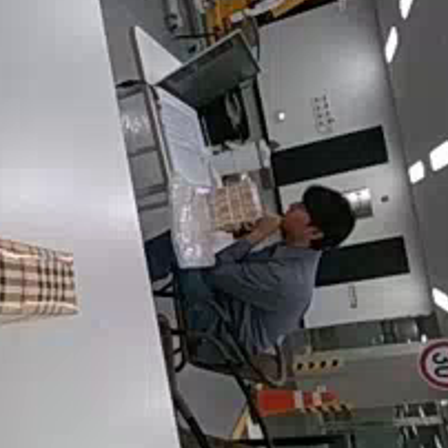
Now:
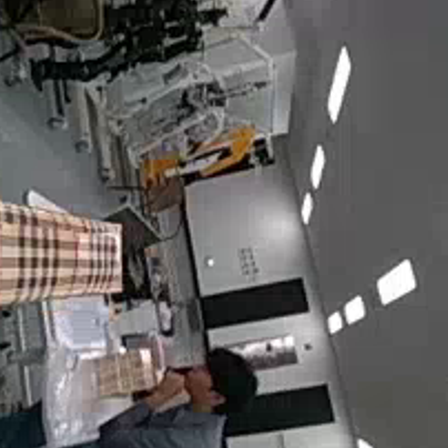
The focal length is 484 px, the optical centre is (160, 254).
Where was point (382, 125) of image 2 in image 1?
out of view
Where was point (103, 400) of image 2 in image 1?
[214, 232]
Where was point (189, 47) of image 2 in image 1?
out of view
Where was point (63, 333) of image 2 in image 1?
[179, 168]
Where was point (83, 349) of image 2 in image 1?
[196, 184]
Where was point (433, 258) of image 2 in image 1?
out of view
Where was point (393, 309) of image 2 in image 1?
out of view
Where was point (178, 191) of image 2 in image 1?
[252, 34]
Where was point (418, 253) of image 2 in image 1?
out of view
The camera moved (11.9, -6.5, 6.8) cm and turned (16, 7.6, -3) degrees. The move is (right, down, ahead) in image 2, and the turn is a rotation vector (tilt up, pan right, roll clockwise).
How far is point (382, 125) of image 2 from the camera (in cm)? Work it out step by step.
In image 1: out of view, so can't triangulate
Estimated depth ≈ 456.0 cm
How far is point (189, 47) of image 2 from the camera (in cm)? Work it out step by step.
In image 1: out of view, so can't triangulate
Estimated depth ≈ 324.6 cm
